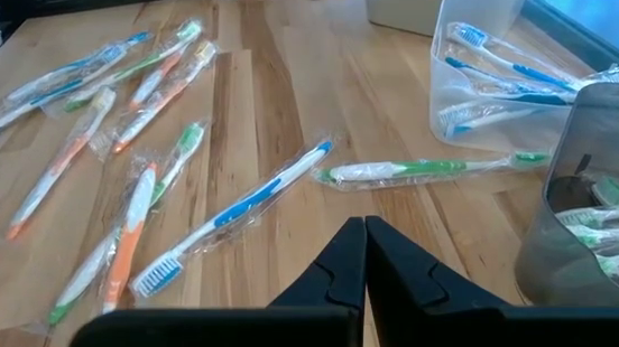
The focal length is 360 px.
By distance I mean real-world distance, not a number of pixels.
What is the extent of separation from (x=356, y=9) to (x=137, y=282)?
0.449m

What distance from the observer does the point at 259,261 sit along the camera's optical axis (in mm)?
259

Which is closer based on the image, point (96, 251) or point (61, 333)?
point (61, 333)

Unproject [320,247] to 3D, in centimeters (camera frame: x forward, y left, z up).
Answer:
(26.0, -0.8, -5.3)

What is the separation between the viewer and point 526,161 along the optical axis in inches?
11.19

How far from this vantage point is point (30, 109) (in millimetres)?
415

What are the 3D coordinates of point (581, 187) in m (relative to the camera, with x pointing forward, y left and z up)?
(0.261, -0.206, -0.011)

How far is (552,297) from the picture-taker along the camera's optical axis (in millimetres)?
204

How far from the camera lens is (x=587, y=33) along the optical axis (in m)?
0.381

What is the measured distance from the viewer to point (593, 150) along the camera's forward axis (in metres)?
0.254

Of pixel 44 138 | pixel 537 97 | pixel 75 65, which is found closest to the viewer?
pixel 537 97

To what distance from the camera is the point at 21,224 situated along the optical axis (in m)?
0.306

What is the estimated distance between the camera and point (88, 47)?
20.38 inches

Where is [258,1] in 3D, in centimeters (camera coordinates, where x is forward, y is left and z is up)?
(57.1, 7.9, 26.9)

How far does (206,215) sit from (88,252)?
8.8cm

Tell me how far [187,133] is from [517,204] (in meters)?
0.292

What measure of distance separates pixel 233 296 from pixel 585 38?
444 mm

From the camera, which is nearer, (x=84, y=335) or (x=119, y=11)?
(x=84, y=335)

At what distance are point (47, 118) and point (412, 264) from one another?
1.505 ft

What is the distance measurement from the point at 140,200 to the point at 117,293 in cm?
7.3

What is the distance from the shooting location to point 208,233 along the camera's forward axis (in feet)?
0.904

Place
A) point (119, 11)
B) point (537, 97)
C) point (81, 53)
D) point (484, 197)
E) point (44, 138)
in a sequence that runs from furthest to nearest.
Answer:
point (119, 11) → point (81, 53) → point (44, 138) → point (537, 97) → point (484, 197)

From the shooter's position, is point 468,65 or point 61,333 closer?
point 61,333
